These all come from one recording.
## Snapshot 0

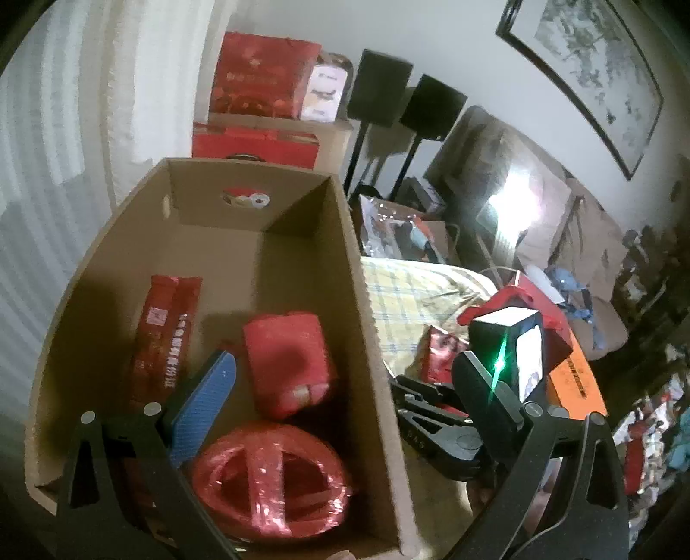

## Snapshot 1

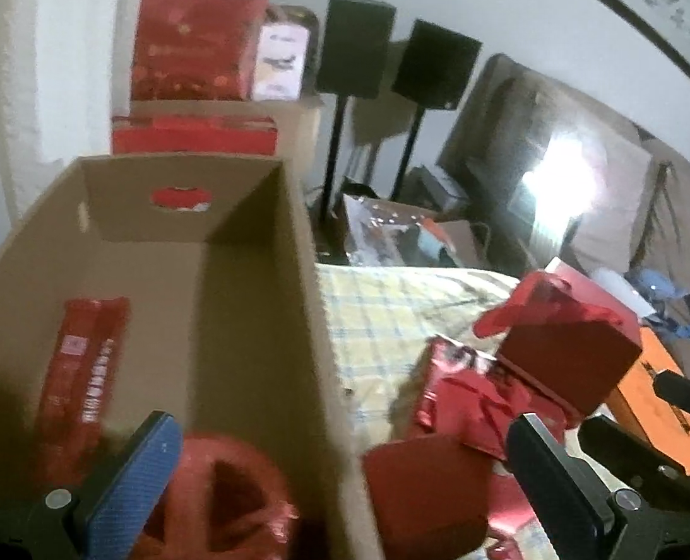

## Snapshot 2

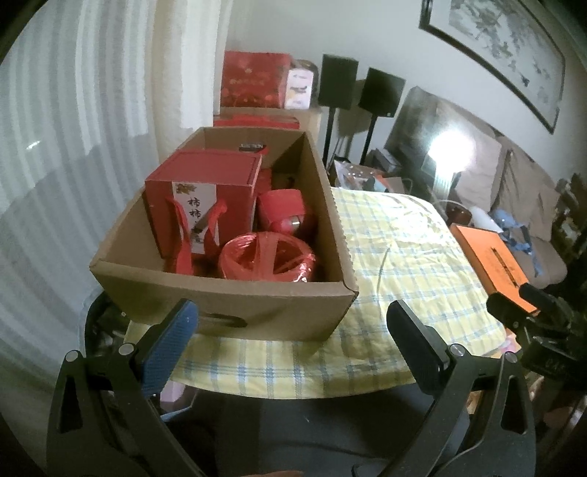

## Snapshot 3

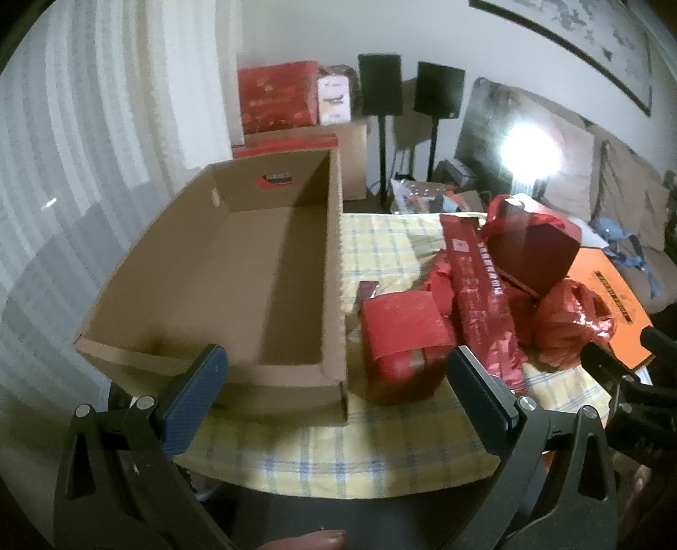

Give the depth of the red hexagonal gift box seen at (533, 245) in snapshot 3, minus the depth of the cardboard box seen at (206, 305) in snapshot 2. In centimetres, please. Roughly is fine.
9 cm

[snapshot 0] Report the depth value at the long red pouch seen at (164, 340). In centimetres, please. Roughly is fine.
22 cm

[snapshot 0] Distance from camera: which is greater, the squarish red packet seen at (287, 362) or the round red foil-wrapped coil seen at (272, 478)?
the squarish red packet

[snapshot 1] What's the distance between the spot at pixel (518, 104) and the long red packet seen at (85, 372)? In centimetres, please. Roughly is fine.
116 cm

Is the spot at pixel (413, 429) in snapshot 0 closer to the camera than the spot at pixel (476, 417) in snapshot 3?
nope

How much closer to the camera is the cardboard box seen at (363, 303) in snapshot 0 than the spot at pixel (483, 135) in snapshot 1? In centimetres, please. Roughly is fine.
91 cm

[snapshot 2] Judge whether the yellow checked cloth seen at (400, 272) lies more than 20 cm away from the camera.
yep

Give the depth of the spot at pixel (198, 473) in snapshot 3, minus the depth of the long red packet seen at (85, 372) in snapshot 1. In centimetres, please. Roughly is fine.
-9 cm

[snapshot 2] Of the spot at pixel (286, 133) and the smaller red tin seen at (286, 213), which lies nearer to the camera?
the smaller red tin seen at (286, 213)

